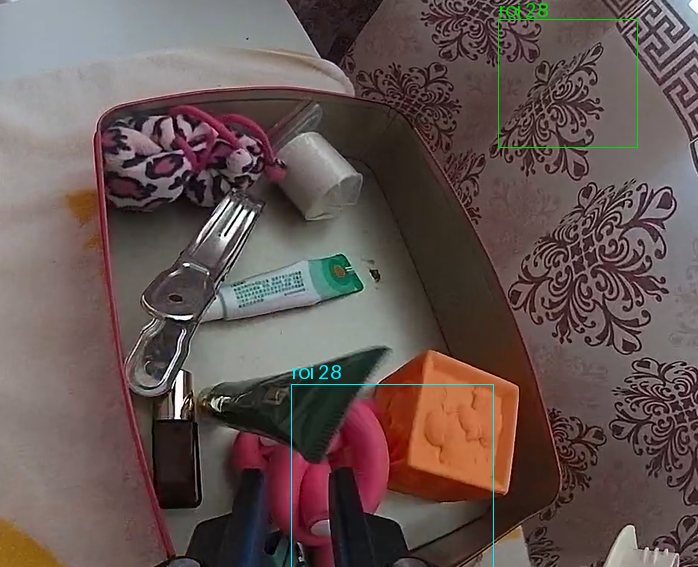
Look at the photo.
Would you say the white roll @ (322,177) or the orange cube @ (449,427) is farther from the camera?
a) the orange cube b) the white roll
b)
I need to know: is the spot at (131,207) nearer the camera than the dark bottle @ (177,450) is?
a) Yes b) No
b)
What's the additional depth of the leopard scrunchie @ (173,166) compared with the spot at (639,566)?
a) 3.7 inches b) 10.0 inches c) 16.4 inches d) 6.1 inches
a)
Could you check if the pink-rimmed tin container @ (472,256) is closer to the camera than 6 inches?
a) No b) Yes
a)
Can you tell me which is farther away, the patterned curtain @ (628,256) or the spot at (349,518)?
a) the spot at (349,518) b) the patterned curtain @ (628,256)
b)
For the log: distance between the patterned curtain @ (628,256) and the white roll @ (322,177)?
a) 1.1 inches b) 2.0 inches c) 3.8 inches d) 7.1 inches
d)
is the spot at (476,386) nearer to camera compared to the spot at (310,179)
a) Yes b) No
a)
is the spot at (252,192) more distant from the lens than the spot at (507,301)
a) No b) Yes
b)
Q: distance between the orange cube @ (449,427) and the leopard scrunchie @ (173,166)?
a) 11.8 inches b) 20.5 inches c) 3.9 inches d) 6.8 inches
d)
